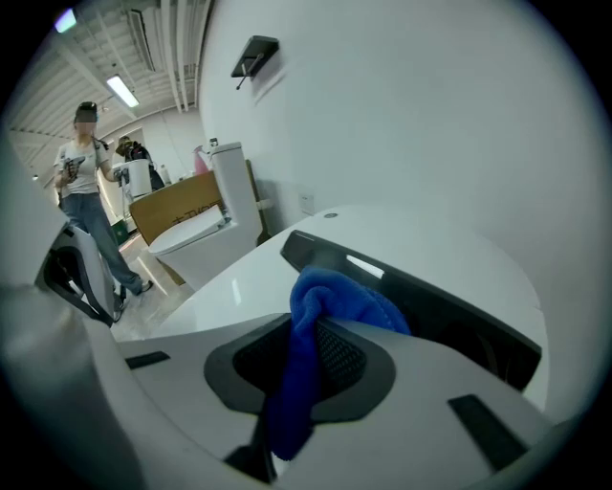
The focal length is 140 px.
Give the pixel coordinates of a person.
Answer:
[84, 182]

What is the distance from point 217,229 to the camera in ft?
1.908

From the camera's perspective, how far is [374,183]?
29.7cm

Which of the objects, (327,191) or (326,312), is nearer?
(326,312)

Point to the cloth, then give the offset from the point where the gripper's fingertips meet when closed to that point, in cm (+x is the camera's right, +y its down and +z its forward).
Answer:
(325, 306), offset (2.1, -0.7, -0.4)

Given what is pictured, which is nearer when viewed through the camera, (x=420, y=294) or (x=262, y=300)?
(x=420, y=294)

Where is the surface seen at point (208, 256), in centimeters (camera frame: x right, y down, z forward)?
(-45.7, 4.9, 60.2)

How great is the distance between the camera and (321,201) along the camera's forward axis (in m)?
0.471

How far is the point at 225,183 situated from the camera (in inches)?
20.78

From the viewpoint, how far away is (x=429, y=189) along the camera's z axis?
20.7 centimetres

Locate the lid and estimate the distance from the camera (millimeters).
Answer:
(192, 230), 576 millimeters

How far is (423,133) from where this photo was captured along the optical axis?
17.0cm

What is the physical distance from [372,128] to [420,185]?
5.94 inches

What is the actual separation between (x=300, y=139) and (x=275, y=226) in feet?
1.947

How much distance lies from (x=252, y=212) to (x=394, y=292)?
0.660m

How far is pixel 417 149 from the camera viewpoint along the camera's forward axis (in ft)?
0.632

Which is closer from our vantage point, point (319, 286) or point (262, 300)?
point (319, 286)

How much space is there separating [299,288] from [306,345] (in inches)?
1.64

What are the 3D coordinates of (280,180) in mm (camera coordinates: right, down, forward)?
(-121, -302, 633)

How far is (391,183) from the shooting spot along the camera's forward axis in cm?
26.4
